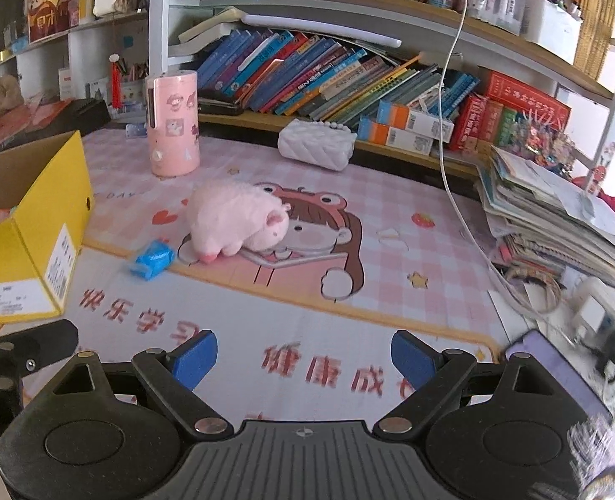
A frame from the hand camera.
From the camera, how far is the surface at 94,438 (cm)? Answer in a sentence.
The range from the camera to the surface at 94,438 is 4.2 centimeters.
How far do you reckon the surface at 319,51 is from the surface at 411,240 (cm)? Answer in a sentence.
The surface at 411,240 lies at a distance from the surface at 319,51 of about 42.0 centimeters.
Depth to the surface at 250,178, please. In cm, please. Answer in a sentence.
Along the camera's viewing axis, the surface at 250,178 is 47.5 centimeters out.
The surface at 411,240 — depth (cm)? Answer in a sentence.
The surface at 411,240 appears at a camera distance of 40.0 centimeters.
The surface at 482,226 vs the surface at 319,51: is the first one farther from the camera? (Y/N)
N
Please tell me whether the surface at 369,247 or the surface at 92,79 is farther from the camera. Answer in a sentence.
Of the surface at 369,247 and the surface at 92,79, the camera is farther from the surface at 92,79.
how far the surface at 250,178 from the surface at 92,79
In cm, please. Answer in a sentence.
A string stretched from the surface at 250,178 to the surface at 92,79 would measure 77.1 centimeters.
